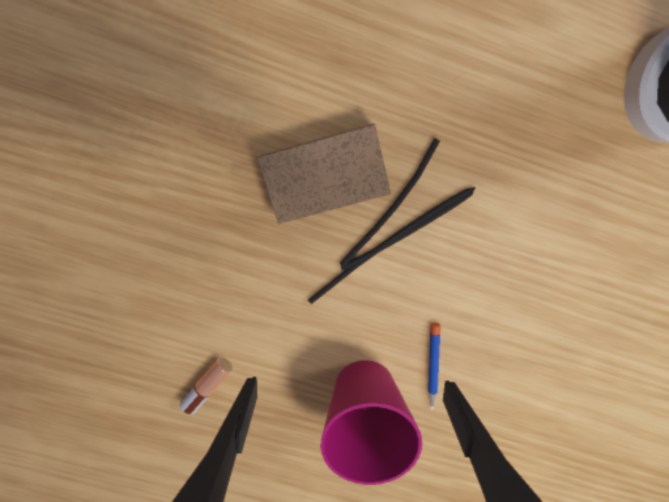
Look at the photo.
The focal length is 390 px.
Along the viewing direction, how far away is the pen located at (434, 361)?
37.9 cm.

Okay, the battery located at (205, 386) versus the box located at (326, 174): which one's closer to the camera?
The box.

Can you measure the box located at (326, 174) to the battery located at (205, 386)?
23.5 cm.

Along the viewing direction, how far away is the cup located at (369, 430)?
38.1 cm.

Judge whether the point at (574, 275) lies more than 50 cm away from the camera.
No.

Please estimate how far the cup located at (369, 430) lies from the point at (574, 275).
24.2 cm.

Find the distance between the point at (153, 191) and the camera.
33.9 cm.

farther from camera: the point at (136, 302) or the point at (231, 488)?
The point at (231, 488).

